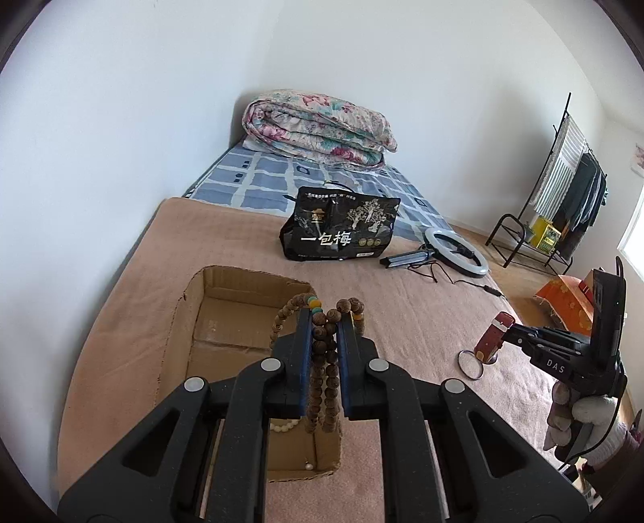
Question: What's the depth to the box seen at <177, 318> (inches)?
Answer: Depth: 10 in.

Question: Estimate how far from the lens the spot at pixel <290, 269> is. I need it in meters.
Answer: That's 0.46 m.

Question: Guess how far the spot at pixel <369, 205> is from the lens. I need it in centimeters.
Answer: Roughly 49 cm from the viewpoint.

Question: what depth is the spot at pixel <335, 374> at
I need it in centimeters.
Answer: Its depth is about 11 cm.

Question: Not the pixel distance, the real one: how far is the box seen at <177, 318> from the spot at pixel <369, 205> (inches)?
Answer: approx 15 in

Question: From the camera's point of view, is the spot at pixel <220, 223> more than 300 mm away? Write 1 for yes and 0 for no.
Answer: 1

